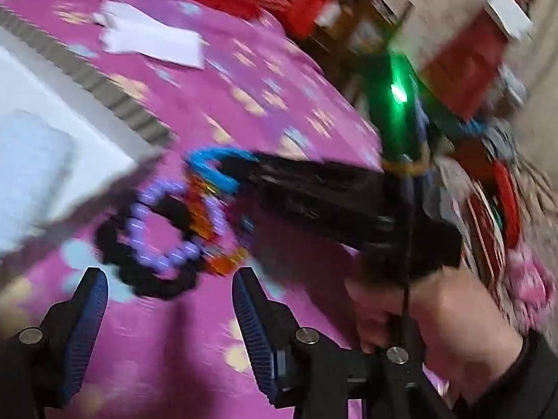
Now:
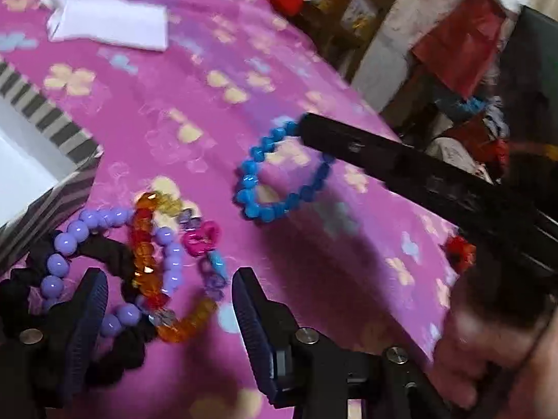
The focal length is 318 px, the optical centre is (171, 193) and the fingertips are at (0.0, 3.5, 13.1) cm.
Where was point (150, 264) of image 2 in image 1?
[205, 218]
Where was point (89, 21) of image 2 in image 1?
[140, 40]
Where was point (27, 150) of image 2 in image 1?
[107, 135]
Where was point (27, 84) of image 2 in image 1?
[116, 86]
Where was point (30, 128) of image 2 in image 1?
[112, 118]
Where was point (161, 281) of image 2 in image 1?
[212, 230]
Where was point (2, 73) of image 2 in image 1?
[89, 73]
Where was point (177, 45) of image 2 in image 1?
[209, 64]
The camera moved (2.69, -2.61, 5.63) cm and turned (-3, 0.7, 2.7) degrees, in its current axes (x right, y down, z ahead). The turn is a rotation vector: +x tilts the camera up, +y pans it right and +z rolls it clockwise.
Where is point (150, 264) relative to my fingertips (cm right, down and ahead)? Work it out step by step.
Same point in image 1: (205, 218)
Lens distortion: small
Without the rotation = (205, 218) rotated by (3, -0.7, -2.7) degrees = (202, 200)
Disparity in y = 200 - 264 = -64 px
Pixels from centre = 200 - 193 = 7 px
Depth = (focal length * move down - pixels from centre * move ahead) / disparity = (318 * (-2.61) - 7 * 5.63) / (-64) = (-829.98 - 39.41) / (-64) = -869.39 / (-64) = 13.6 cm
Right of the camera = (x - centre x) * depth / focal length = (150 - 171) * 13.6 / 318 = -0.9 cm
Down from the camera = (y - centre y) * depth / focal length = (264 - 193) * 13.6 / 318 = 3.0 cm
Offset = (right, down, depth) - fingertips = (-0.9, 3.0, 13.6) - (0.0, 3.5, 13.1) = (-0.9, -0.5, 0.5) cm
If I closed now, would that point be between the fingertips? maybe
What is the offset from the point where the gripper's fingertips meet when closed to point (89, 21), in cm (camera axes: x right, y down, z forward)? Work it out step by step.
Same point in image 1: (140, 40)
Lens distortion: too large to triangulate
Depth by eye ~ 26.3 cm
Right of the camera ~ -7.7 cm
Down from the camera ~ -16.3 cm
Offset = (right, down, depth) - fingertips = (-7.7, -16.3, 26.3) - (0.0, 3.5, 13.1) = (-7.7, -19.8, 13.2) cm
If I closed now, would that point be between the fingertips? no
